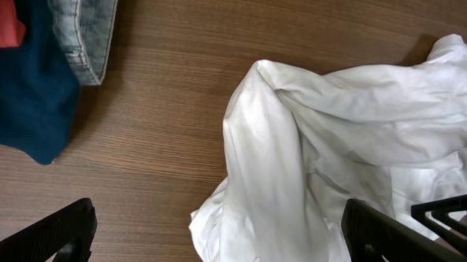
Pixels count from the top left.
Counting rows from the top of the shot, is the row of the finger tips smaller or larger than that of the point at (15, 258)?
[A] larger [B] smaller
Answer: [B] smaller
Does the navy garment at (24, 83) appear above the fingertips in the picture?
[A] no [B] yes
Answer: [B] yes
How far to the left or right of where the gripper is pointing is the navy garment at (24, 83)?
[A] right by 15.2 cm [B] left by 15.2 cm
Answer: [B] left by 15.2 cm
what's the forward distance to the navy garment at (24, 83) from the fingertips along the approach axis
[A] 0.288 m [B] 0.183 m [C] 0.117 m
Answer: [C] 0.117 m
